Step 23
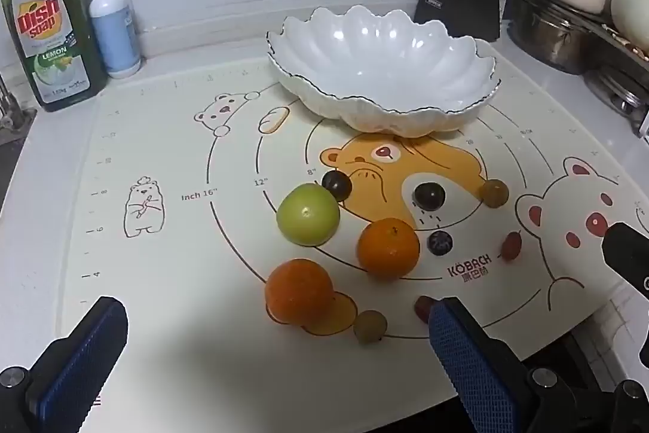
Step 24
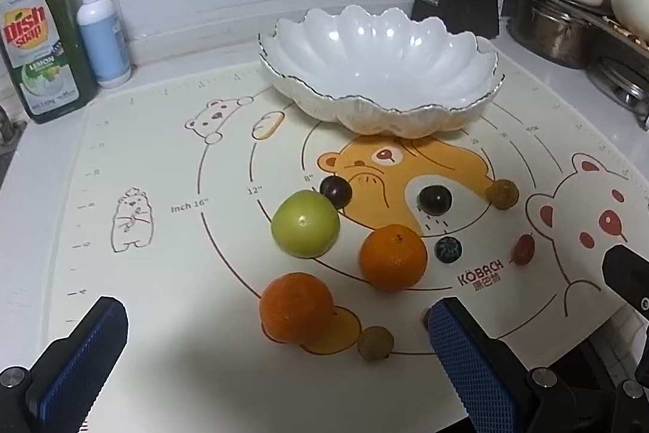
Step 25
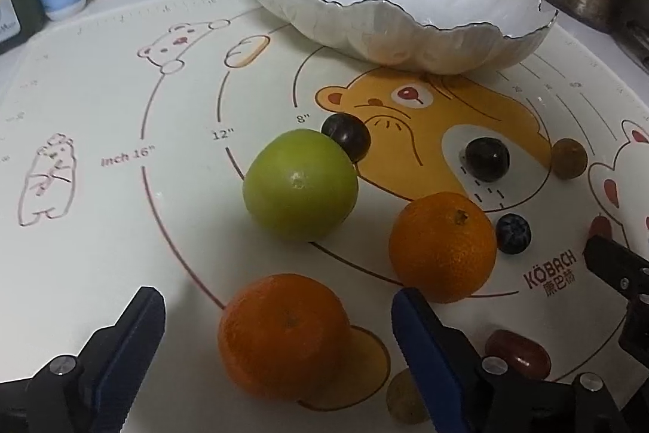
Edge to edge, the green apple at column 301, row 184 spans 4.4 cm.
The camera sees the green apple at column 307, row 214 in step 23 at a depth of 26.7 cm.
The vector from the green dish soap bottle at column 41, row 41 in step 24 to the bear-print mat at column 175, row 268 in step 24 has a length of 35.5 cm.
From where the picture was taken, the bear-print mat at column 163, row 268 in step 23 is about 28.4 cm away.
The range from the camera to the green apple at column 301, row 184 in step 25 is 13.8 cm.
